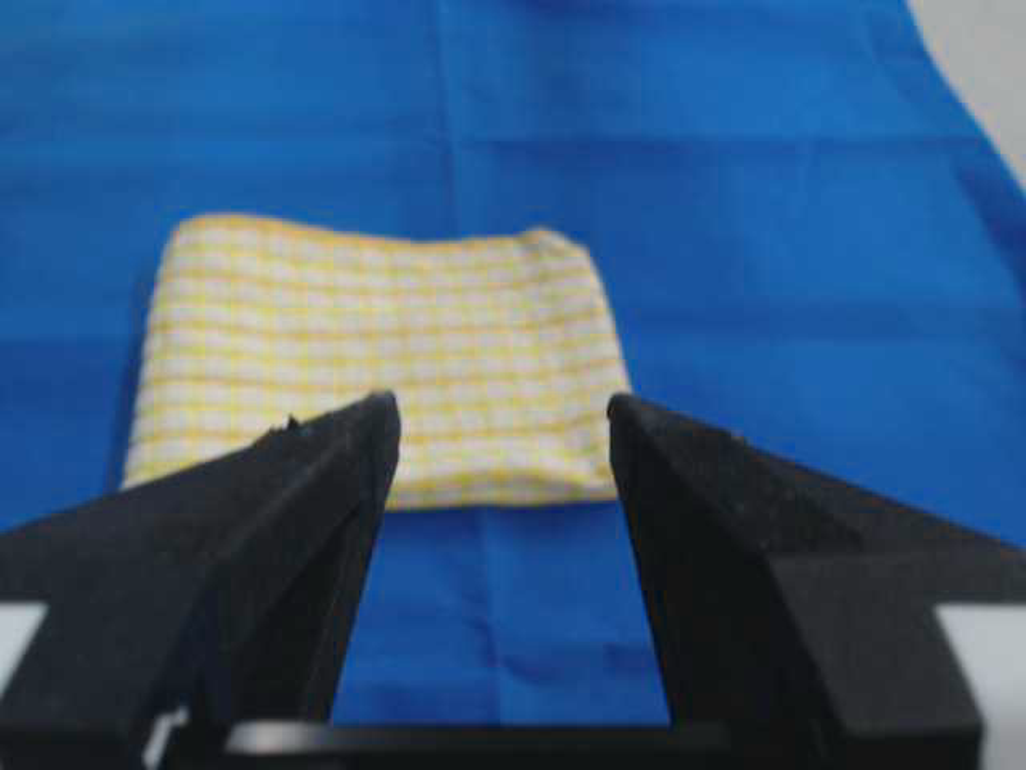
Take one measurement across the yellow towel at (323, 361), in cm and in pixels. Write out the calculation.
Physical span ≈ 18.7 cm
Edges: (145, 353), (626, 376)
Span in the image = √((626 - 145)² + (376 - 353)²) = 482 px
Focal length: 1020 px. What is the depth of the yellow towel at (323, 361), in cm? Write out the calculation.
Distance = focal length · physical span / span in the image = 1020 · 18.7 / 482 = 39.6 cm
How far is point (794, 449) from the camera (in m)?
0.40
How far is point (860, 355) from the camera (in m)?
0.44
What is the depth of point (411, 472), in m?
0.37
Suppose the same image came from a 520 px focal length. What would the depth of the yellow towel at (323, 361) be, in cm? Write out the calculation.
Distance = focal length · physical span / span in the image = 520 · 18.7 / 482 = 20.2 cm
